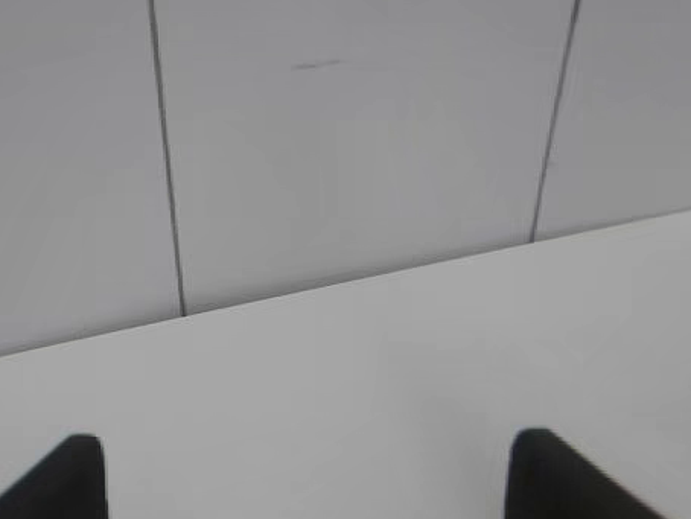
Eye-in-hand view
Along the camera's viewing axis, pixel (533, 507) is eleven centimetres out.
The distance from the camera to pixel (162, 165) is sixty-three centimetres.
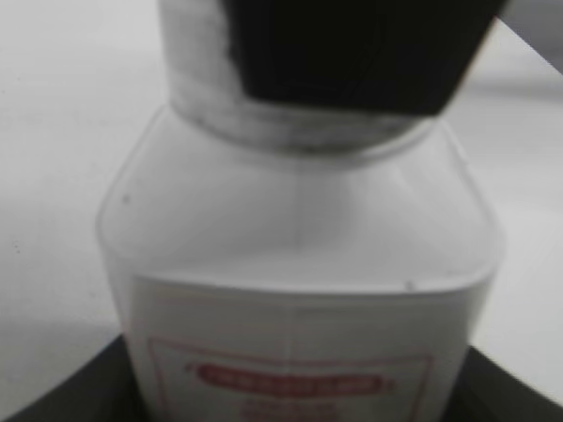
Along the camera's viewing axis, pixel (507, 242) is twenty centimetres out.
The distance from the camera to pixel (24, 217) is nineteen centimetres.
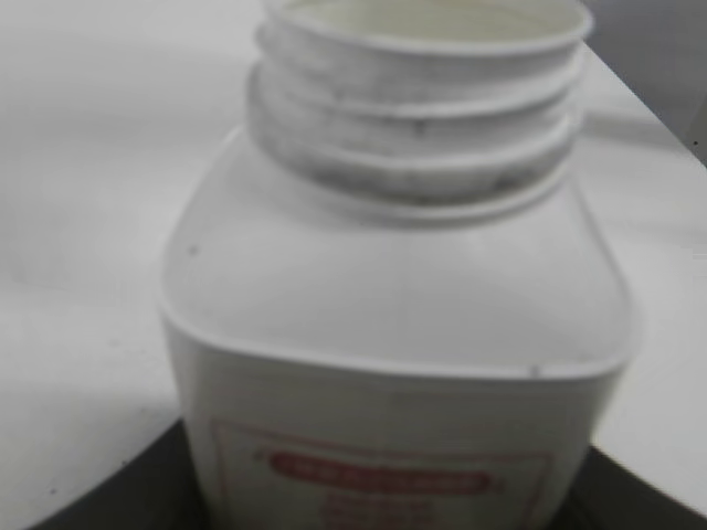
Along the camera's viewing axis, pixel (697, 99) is sixty-five centimetres out.
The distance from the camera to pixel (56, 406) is fourteen centimetres.
